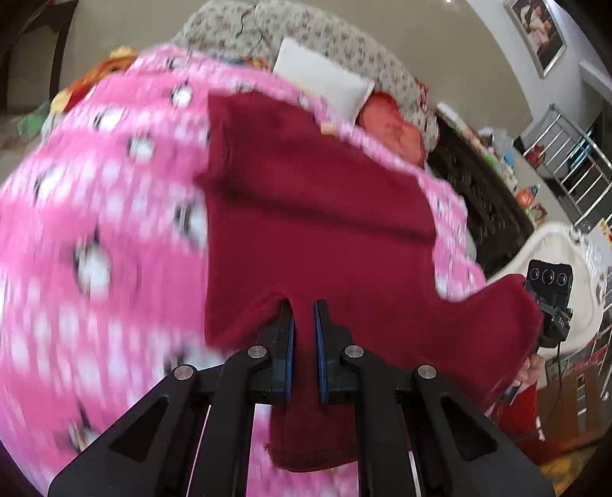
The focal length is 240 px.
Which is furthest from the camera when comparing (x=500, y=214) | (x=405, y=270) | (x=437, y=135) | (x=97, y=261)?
(x=437, y=135)

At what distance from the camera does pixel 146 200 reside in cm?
17.9

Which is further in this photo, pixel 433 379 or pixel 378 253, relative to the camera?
pixel 378 253

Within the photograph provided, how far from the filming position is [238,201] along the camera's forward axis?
0.779 feet

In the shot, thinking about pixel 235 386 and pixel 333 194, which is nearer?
pixel 235 386

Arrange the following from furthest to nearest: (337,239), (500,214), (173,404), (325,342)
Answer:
(500,214), (337,239), (325,342), (173,404)

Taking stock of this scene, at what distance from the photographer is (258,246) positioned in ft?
0.751

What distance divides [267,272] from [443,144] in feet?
4.997

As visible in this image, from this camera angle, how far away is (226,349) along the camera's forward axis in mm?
162

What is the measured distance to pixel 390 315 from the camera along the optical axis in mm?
267

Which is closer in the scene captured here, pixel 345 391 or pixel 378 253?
pixel 345 391

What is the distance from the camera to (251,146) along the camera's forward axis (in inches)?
10.15

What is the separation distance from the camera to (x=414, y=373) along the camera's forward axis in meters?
0.068

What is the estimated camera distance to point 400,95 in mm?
899

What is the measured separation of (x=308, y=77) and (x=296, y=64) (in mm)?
73

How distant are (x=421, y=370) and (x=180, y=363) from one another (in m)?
0.156

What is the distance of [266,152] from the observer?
27.3 centimetres

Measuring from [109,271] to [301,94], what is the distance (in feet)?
1.503

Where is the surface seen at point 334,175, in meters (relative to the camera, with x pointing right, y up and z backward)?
(0.040, 0.104, -0.325)

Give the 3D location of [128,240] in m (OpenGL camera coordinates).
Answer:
(-0.145, 0.007, -0.155)

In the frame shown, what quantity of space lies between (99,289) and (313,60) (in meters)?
0.941

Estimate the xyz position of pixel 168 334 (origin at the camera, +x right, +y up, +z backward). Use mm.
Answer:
(-102, -64, -146)

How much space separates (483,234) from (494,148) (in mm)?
830
